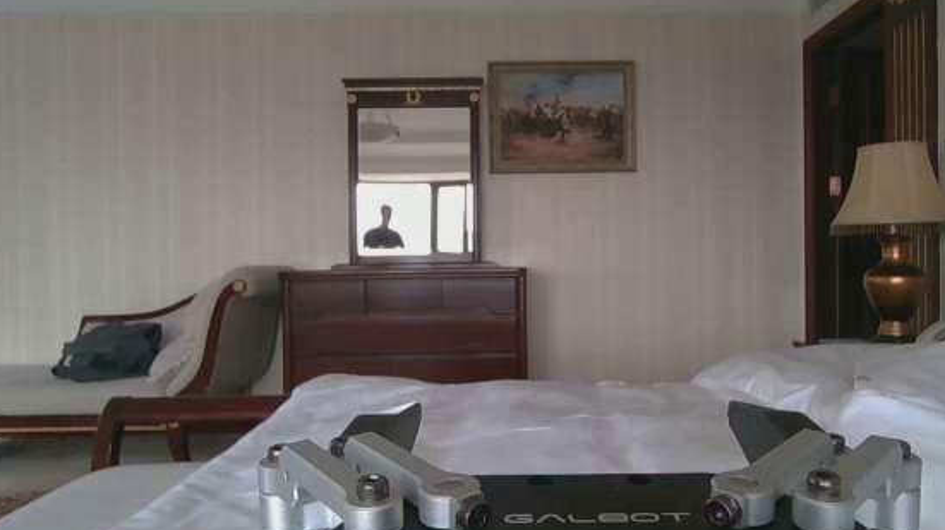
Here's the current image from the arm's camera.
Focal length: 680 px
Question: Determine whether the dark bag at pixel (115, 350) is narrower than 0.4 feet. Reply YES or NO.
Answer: NO

